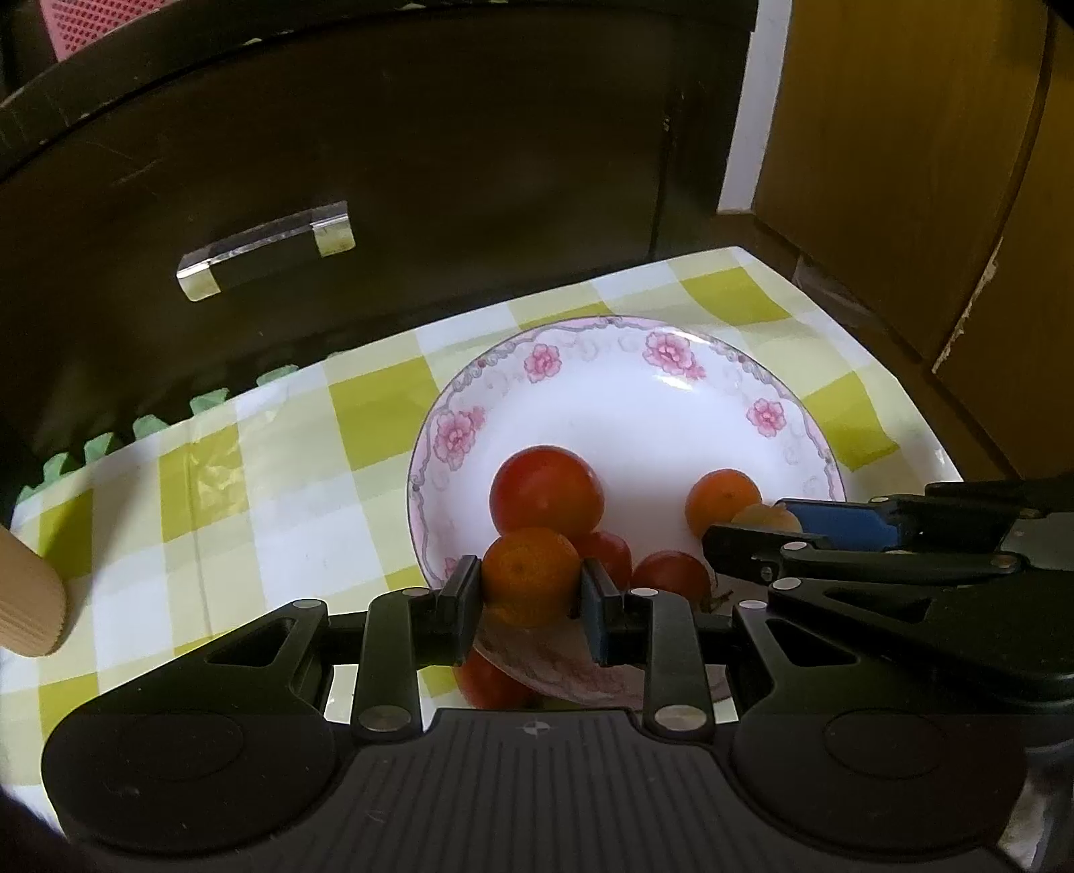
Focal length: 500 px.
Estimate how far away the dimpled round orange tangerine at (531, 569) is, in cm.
15.2
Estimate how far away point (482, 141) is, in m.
0.214
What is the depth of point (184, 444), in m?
0.235
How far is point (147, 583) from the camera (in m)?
0.190
